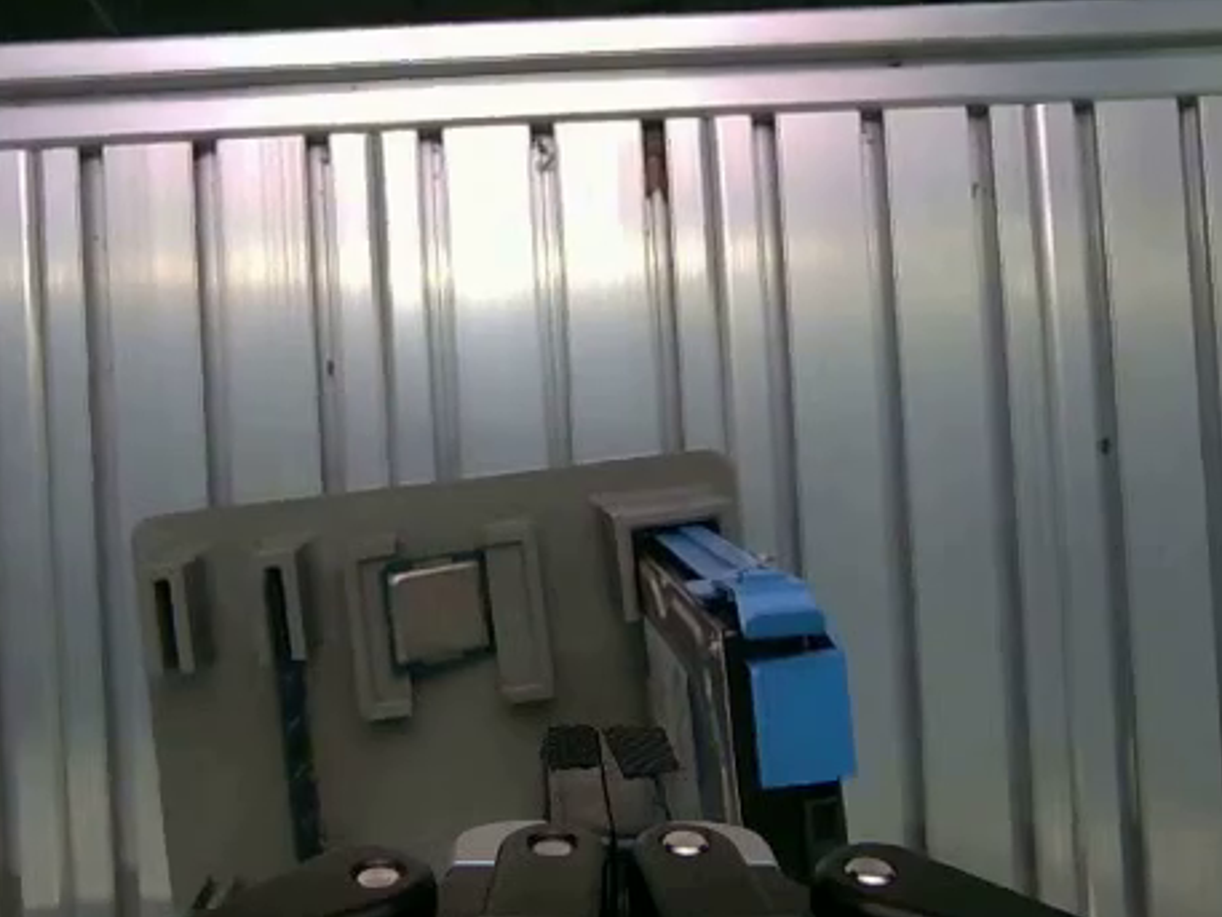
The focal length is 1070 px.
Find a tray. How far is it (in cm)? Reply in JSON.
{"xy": [233, 779], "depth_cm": 36.0}
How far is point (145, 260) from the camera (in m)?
0.374
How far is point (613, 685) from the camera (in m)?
0.365
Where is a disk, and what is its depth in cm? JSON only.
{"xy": [776, 688], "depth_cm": 21.6}
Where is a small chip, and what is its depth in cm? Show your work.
Location: (439, 613)
Opposite edges: (431, 562), (446, 665)
Size in the image = √((446 - 431)² + (665 - 562)²) = 104 px
Real size ≈ 3.5 cm
Distance from the camera = focal length × real size / size in the image = 1070 × 3.5 / 104 = 36.0 cm
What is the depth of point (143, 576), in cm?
34.1
